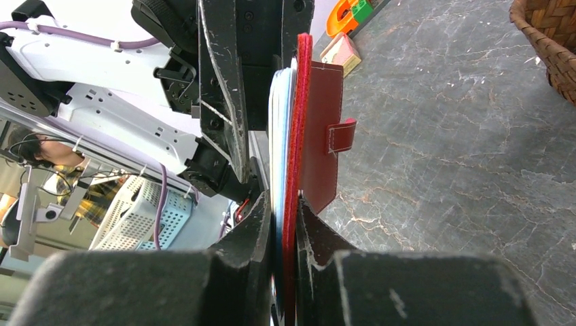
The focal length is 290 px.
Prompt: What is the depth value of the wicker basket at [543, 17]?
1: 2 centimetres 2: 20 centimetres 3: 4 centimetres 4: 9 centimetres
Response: 2

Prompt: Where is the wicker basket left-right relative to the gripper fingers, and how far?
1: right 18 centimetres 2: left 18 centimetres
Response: 1

